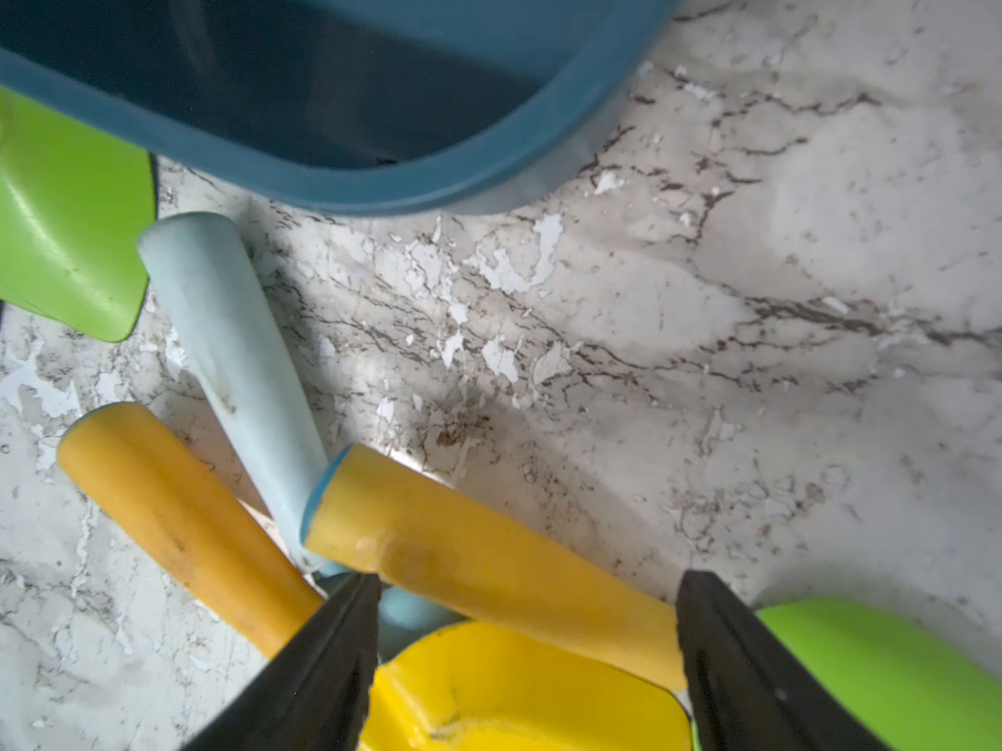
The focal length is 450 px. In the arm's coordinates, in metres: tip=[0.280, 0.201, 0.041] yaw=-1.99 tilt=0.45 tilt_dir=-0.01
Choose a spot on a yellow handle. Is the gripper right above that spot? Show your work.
Yellow handle: pixel (485, 569)
Where the gripper would land: (531, 570)
Offset right in the picture ≈ -0.009 m
Offset up in the picture ≈ 0.001 m
Picture right, in the arm's axes = (cos(yaw), sin(yaw)) = (cos(-1.99), sin(-1.99)) = (-0.407, -0.913)
Picture up, in the arm's axes = (-sin(yaw), cos(yaw)) = (0.913, -0.407)
Move = offset right × picture right + offset up × picture up = -0.009 × (-0.407, -0.913) + 0.001 × (0.913, -0.407) = (0.005, 0.008) m
New position = tip + move = (0.280, 0.201) + (0.005, 0.008) = (0.285, 0.209) m
Length of the move = √(0.005² + 0.008²) = 0.009 m
Lined up (within 0.02 m)? 0.009 < 0.02, so yes
